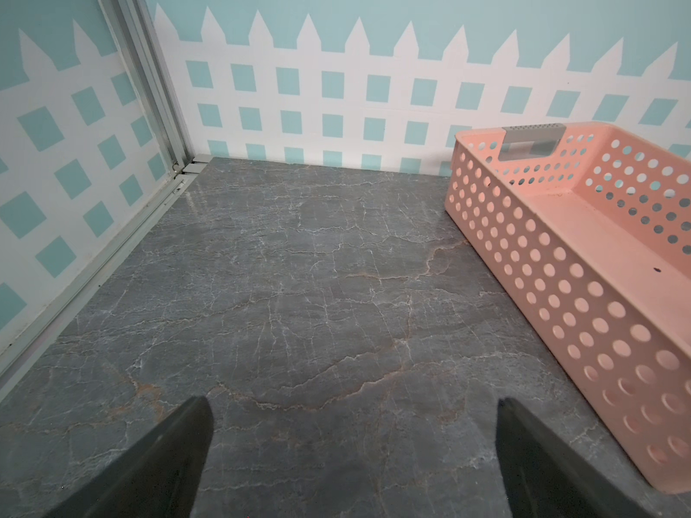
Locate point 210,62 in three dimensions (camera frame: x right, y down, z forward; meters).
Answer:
(-0.177, -0.242, 0.376)

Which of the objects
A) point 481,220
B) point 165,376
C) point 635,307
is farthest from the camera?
point 481,220

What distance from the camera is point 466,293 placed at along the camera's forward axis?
262mm

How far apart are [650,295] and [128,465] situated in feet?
1.265

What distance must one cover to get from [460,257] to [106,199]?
415 mm

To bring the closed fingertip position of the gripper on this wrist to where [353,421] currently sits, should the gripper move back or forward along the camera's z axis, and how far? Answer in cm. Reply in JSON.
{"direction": "forward", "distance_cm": 9.5}

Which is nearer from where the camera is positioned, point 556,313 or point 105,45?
point 556,313

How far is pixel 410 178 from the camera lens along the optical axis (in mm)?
394

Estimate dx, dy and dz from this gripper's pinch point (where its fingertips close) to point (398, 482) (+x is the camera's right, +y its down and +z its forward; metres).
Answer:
(0.030, 0.072, 0.074)

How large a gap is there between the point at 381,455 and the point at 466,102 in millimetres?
388

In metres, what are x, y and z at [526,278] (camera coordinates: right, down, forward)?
(0.146, 0.014, 0.231)

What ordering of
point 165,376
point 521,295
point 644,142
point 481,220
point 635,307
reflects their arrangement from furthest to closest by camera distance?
point 644,142
point 481,220
point 521,295
point 165,376
point 635,307

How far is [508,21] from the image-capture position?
31.7 centimetres

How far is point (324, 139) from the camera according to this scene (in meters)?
0.428

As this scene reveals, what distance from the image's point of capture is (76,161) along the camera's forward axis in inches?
12.28

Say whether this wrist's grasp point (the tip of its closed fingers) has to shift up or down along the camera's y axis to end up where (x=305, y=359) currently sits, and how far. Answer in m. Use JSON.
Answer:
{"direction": "down", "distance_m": 0.021}

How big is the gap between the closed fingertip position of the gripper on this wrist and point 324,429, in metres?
0.107

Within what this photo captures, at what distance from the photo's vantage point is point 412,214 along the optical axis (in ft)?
1.116

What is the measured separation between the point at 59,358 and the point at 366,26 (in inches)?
16.37

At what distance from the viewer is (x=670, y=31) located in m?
0.308

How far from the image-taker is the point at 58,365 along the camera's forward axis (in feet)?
0.694

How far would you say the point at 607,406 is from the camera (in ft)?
0.610

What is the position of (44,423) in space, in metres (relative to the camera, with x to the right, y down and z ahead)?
(-0.188, 0.096, 0.187)

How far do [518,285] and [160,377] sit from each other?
0.283 m

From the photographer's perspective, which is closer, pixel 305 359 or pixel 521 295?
pixel 305 359

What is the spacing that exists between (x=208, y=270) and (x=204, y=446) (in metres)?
0.204

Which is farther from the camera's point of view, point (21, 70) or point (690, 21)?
point (690, 21)
